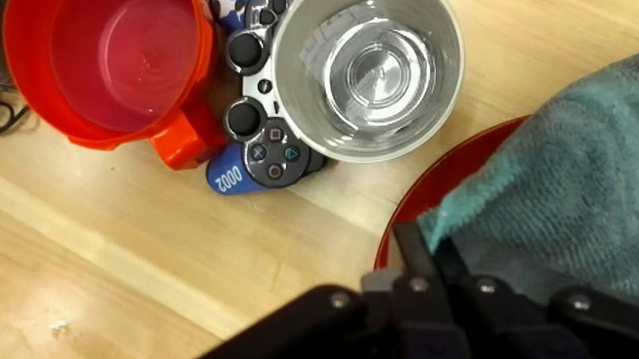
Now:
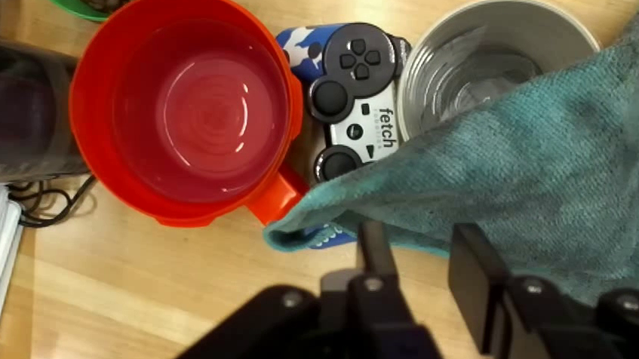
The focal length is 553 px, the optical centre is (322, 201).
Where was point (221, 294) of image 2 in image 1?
[137, 224]
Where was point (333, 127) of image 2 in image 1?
[245, 79]
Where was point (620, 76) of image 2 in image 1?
moved
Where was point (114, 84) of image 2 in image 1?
[55, 8]
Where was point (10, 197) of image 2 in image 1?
out of view
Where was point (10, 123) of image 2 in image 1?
out of view
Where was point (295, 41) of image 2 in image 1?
out of view
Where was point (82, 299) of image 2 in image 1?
[15, 208]
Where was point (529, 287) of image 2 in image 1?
on the gripper
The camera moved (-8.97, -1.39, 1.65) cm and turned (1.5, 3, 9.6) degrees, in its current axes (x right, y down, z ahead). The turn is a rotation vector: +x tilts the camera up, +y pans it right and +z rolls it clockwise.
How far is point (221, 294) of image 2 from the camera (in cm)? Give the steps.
Match in image 1: (137, 224)
Lens distortion: small
Without the rotation = (137, 224) rotated by (-1.5, -3, -9.6) degrees = (112, 273)
Shift in x = 112 − 221 = -109 px
Pixels from centre = 112 − 322 = -210 px
Depth = (focal length × move right − pixels from centre × move ahead) ÷ shift = (553 × (-8.97) − (-210) × 1.65) ÷ (-109) = (-4960.41 − (-346.5)) ÷ (-109) = -4613.91 ÷ (-109) = 42.3 cm
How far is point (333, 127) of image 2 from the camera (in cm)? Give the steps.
Match in image 1: (245, 79)
Lens distortion: small
Without the rotation = (245, 79) rotated by (-1.5, -3, -9.6) degrees = (198, 110)
Shift in x = 198 − 333 = -135 px
Pixels from centre = 198 − 322 = -124 px
Depth = (focal length × move right − pixels from centre × move ahead) ÷ shift = (553 × (-8.97) − (-124) × 1.65) ÷ (-135) = (-4960.41 − (-204.6)) ÷ (-135) = -4755.81 ÷ (-135) = 35.2 cm
